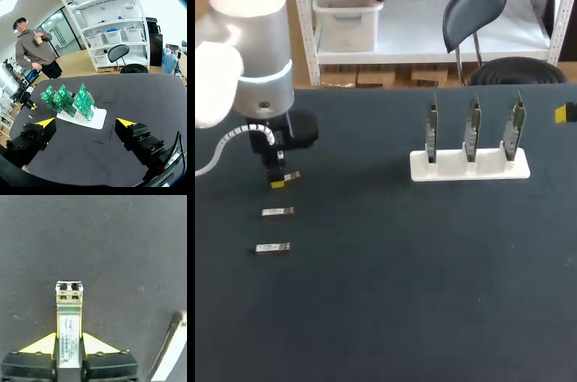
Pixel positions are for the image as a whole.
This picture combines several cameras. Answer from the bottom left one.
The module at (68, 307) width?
about 15 mm
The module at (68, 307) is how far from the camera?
about 98 mm
